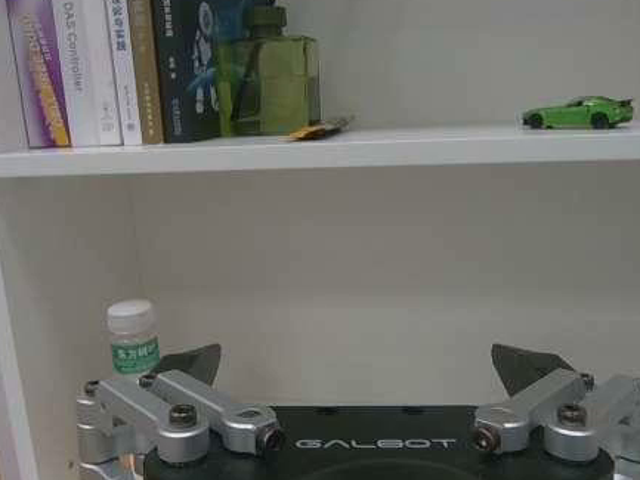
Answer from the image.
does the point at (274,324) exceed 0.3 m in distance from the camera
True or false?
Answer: True.
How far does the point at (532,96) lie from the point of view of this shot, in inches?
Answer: 24 in.
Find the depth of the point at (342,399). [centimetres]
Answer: 74 cm.
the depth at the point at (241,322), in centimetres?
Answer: 74 cm.
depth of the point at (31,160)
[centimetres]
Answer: 47 cm.
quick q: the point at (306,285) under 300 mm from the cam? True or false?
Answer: False.
